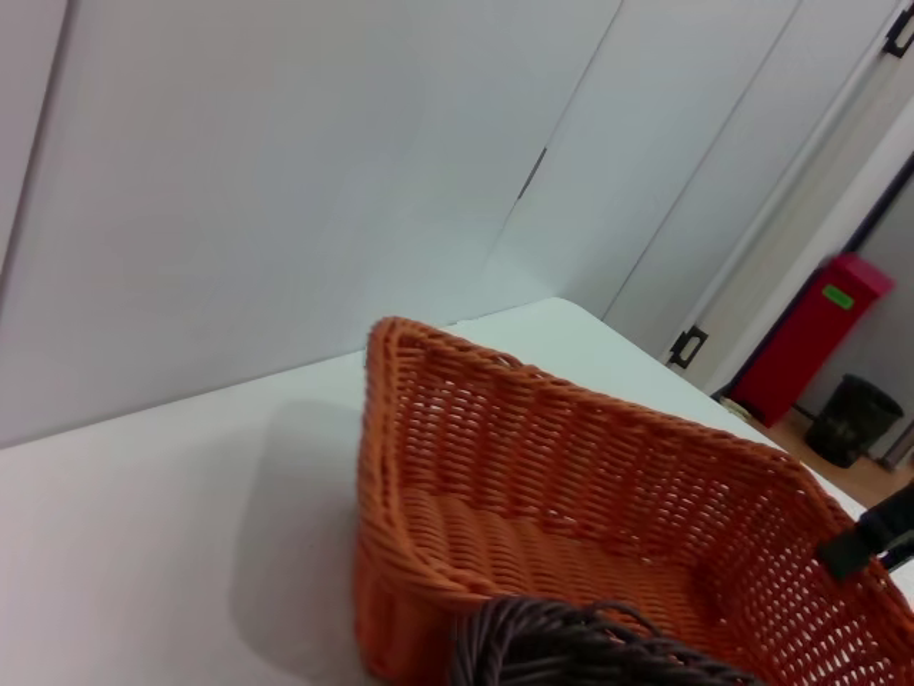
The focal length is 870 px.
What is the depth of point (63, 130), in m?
0.323
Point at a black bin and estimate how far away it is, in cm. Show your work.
Pixel: (854, 419)
Edge pixels: (825, 459), (878, 389)
Size in the image = sqrt((878 - 825)^2 + (459 - 389)^2) = 88 px
True size: about 31.3 cm
Distance = focal length * true size / size in the image = 870 * 31.3 / 88 = 309.4 cm
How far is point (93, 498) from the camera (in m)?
0.420
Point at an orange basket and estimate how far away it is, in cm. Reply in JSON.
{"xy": [570, 500], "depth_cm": 54.5}
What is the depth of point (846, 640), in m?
0.463
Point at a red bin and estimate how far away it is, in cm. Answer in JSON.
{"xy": [816, 336], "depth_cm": 298.6}
